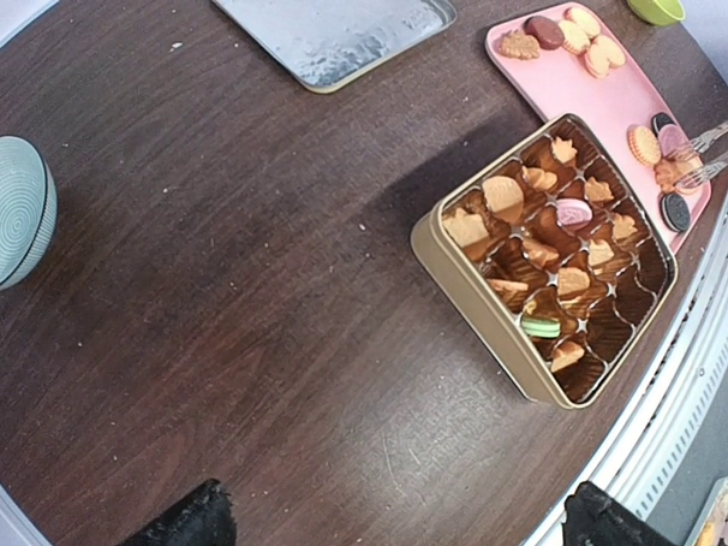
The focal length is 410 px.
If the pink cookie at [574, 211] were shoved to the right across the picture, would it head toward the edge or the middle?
the edge

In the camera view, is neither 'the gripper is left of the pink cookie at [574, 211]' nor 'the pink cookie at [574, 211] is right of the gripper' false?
yes

